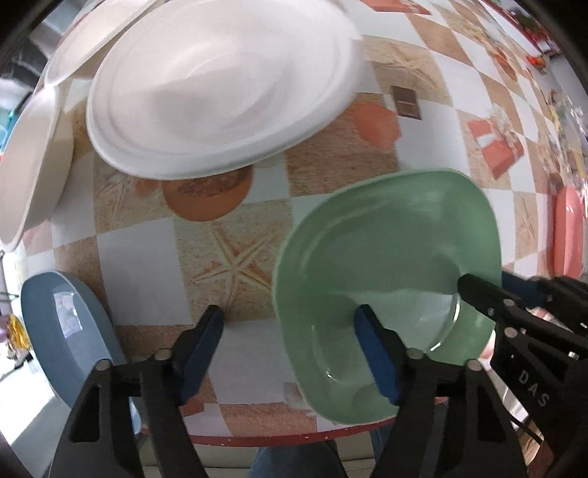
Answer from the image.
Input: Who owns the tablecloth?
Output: The photo can't tell us who owns the tablecloth.
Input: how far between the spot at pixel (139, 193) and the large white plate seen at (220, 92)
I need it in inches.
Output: 2.7
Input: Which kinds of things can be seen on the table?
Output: Dishes and a patterned tablecloth
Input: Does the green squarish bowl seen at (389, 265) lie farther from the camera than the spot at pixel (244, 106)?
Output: Yes
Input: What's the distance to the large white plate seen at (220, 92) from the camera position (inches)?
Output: 3.5
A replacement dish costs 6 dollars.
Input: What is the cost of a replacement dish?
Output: A replacement dish costs 6 dollars.
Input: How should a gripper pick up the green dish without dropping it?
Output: Grip it firmly but gently by its rim and keep it level while lifting.
